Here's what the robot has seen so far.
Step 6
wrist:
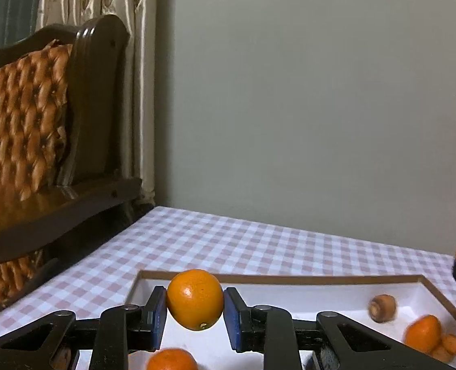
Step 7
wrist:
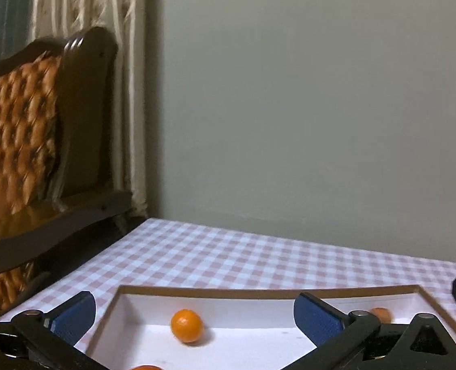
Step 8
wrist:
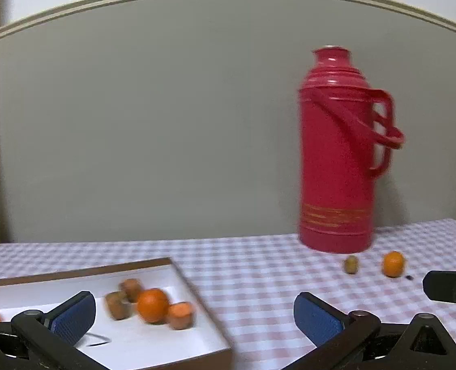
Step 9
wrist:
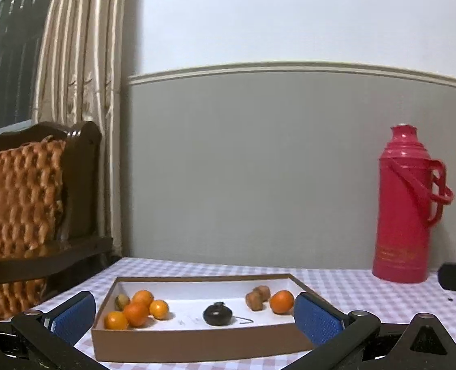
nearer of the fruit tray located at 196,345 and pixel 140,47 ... fruit tray located at 196,345
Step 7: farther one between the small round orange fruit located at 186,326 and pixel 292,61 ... pixel 292,61
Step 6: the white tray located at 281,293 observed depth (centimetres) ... 28.9
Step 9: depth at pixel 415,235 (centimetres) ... 59.5
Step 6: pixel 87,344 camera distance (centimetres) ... 8.2
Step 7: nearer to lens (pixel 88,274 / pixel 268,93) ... pixel 88,274
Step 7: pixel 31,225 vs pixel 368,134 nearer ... pixel 31,225
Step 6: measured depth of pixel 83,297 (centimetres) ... 29.1
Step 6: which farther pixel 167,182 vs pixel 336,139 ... pixel 167,182
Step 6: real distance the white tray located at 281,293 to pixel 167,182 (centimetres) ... 43.1
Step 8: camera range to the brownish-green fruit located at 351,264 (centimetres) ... 41.9
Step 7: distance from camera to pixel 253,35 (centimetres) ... 52.6
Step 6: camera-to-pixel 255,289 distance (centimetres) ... 28.6
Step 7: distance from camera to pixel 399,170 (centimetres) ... 48.8
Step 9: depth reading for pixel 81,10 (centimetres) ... 81.9
